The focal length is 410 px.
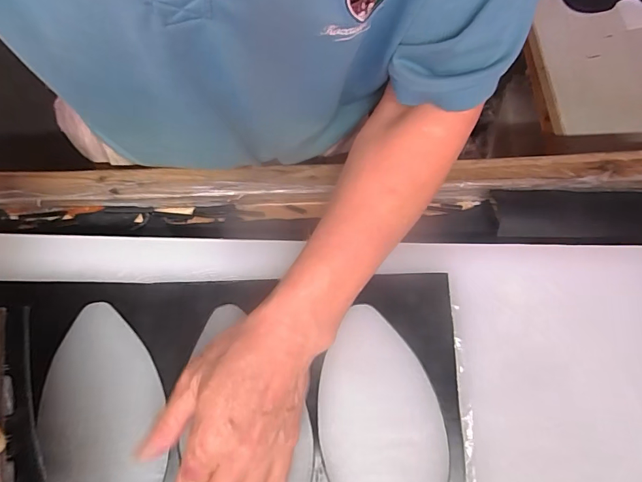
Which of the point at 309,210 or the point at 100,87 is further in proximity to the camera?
the point at 309,210

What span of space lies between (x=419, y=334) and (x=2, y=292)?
33.4 cm

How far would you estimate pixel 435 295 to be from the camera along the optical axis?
0.355 metres

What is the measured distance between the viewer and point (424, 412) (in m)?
0.331

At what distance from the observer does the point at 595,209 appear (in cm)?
41.8

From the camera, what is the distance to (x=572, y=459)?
320 mm

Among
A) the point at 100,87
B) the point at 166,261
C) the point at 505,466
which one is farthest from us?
the point at 166,261

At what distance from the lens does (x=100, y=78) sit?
0.269m

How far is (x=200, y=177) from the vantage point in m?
0.412

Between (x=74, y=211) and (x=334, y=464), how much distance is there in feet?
1.138

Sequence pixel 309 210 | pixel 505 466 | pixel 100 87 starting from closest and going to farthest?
pixel 100 87
pixel 505 466
pixel 309 210

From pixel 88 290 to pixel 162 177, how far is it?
0.417 ft

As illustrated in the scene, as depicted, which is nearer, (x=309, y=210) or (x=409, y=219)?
(x=409, y=219)

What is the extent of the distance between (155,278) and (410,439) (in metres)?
0.253

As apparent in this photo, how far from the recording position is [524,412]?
0.330 meters

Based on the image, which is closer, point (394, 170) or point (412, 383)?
point (394, 170)

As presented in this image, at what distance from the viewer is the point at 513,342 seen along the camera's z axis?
1.129 feet

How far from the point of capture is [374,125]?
335mm

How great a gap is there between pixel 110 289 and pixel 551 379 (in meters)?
0.374

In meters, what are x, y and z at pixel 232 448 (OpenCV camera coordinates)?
(-0.057, 0.134, 0.276)

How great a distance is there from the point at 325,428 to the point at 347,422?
0.017m

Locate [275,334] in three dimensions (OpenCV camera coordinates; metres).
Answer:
(-0.032, 0.065, 0.294)

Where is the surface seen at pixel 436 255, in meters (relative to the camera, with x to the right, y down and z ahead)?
(0.103, 0.012, 0.365)
